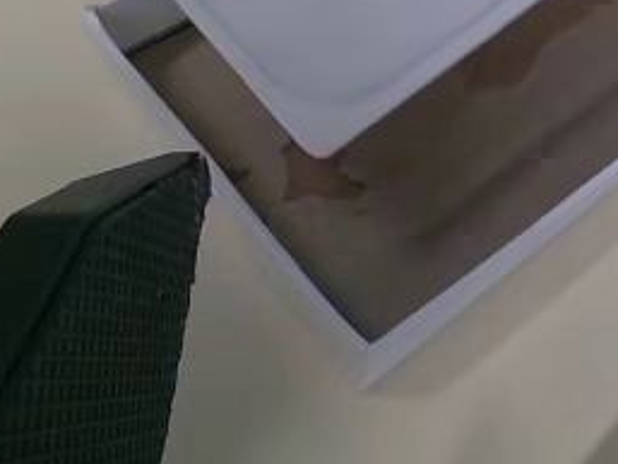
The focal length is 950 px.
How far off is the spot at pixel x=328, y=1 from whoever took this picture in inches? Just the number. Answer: 6
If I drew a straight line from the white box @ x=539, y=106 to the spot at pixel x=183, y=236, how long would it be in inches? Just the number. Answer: 5
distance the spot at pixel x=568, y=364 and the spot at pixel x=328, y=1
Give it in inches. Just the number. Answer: 3
